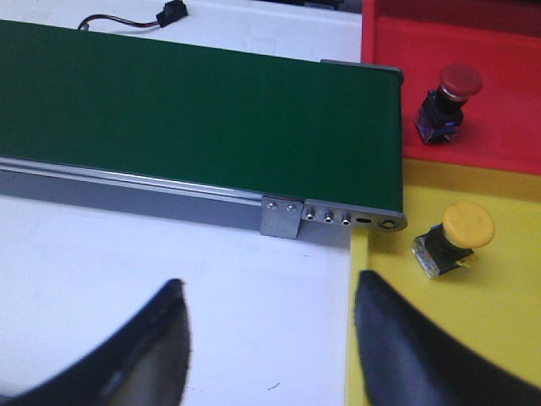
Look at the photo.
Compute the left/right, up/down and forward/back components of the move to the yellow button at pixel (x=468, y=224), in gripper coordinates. 14.6 centimetres right; 6.2 centimetres down; 19.0 centimetres forward
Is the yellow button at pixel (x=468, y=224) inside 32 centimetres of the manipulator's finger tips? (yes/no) yes
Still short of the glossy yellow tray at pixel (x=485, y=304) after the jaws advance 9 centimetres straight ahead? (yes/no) yes
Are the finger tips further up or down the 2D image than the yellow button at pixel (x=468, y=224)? down
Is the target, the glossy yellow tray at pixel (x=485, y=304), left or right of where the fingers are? right
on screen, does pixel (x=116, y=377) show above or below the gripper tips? below
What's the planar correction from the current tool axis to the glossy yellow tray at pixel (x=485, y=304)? 18.2 centimetres right; 14.4 centimetres down
